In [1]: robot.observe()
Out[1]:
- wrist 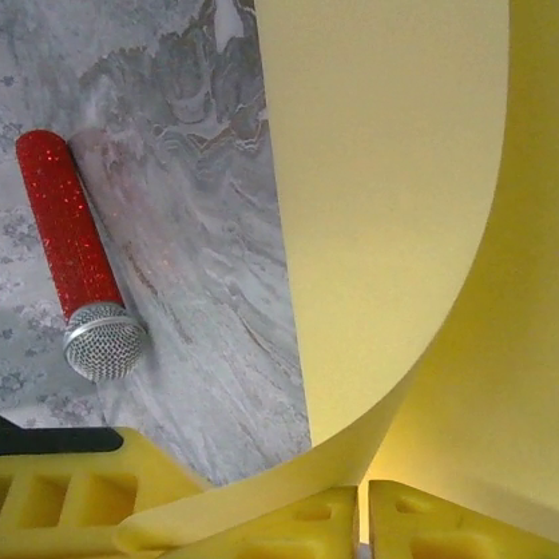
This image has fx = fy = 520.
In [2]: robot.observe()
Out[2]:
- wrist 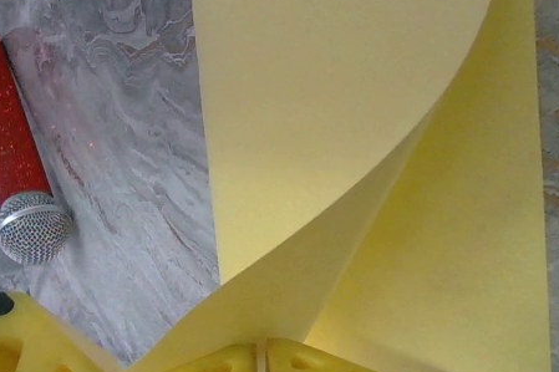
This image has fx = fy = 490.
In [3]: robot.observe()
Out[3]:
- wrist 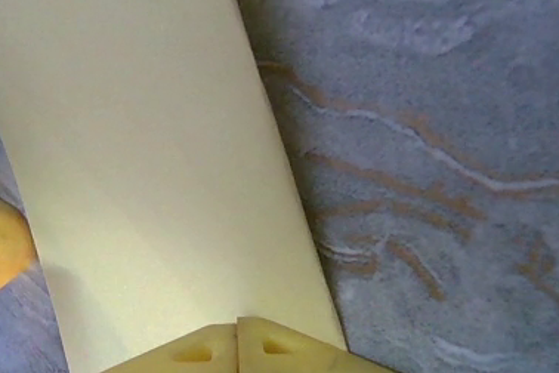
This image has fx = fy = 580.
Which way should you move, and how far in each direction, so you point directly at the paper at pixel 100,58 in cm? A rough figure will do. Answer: The offset is 2 cm left and 4 cm up.
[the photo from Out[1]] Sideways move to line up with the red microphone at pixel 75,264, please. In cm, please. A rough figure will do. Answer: Maybe 20 cm left.
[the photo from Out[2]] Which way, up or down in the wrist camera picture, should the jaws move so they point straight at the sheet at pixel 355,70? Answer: Up from the camera's view.
